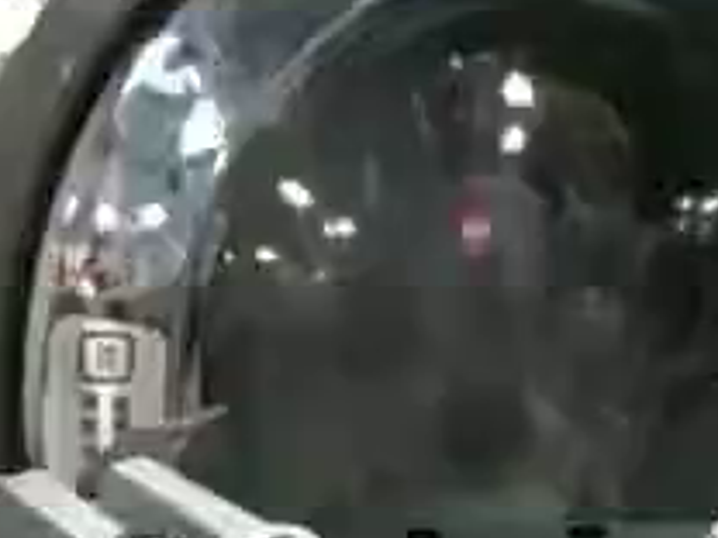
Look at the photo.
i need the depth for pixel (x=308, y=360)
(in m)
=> I'd estimate 0.607 m.
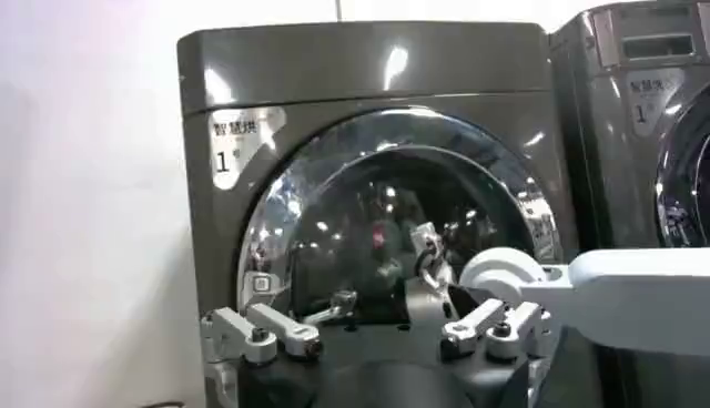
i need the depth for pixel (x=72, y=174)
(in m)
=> I'd estimate 1.220 m.
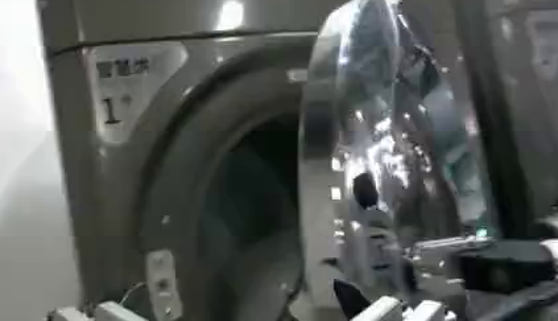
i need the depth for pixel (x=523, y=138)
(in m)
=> I'd estimate 0.808 m.
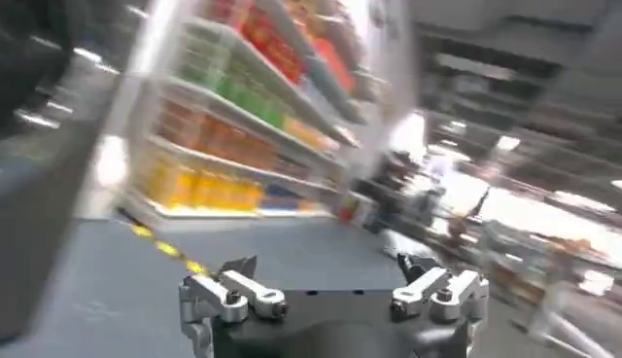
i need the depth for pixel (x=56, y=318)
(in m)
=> I'd estimate 0.527 m.
